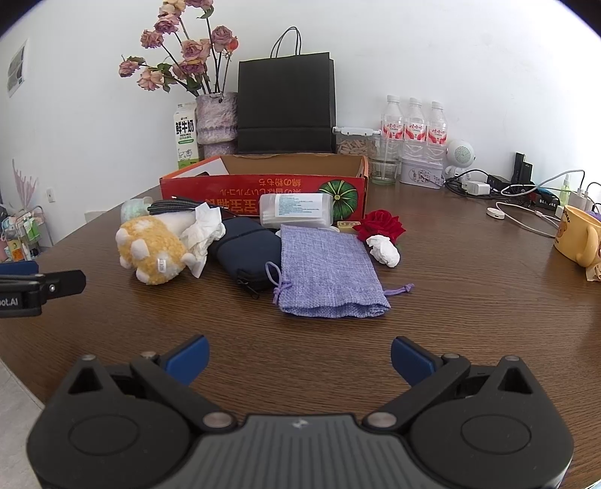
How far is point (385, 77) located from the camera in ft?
2.010

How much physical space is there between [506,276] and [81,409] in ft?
1.254

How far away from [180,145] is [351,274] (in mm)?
745

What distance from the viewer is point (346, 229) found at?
1.163ft

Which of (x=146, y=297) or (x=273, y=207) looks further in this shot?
(x=273, y=207)

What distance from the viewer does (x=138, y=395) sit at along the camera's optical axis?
0.246 feet

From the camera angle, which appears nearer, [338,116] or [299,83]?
[299,83]

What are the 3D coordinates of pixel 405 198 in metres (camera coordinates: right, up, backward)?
(0.211, 0.148, -0.525)

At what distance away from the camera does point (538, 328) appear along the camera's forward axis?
0.639 ft

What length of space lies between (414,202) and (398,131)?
0.878ft

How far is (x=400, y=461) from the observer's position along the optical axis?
41 mm

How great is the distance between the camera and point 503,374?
2.64 inches

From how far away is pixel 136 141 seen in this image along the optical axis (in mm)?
864

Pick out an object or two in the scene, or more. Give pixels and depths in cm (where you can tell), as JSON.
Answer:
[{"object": "yellow mug", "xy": [579, 233]}, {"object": "dark blue pouch", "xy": [246, 248], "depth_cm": 27.1}, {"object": "yellow plush toy", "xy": [152, 245], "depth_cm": 24.1}, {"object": "crumpled white tissue", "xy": [205, 230], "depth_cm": 28.1}, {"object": "open red cardboard box", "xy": [263, 188]}, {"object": "clear plastic case", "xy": [297, 211]}]

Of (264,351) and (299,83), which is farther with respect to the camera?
(299,83)

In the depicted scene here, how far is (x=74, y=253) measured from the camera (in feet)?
1.142

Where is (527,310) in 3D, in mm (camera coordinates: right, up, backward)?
(236, -41, -219)

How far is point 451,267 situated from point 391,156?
15.92 inches
